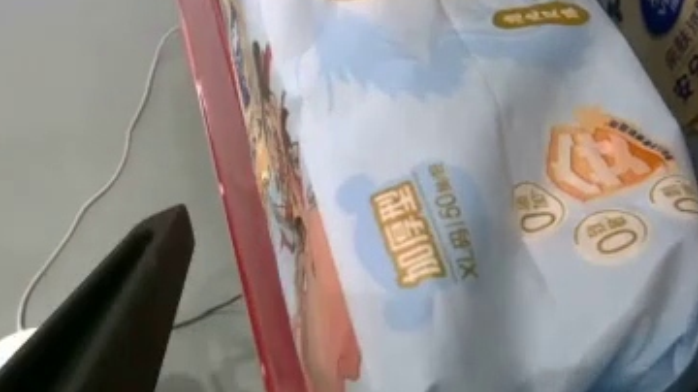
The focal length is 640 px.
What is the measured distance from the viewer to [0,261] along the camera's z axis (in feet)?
4.068

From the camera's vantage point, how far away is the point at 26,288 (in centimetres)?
120.2

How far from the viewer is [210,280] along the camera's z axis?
1183 mm

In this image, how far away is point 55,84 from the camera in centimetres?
141.4

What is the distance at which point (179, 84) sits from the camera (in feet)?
4.489

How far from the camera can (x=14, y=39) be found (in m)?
1.487

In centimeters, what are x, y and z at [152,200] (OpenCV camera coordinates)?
(-38.0, 1.2, 125.7)

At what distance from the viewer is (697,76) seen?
0.202m

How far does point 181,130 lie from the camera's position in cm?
132.0

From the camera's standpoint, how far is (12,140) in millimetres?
1364
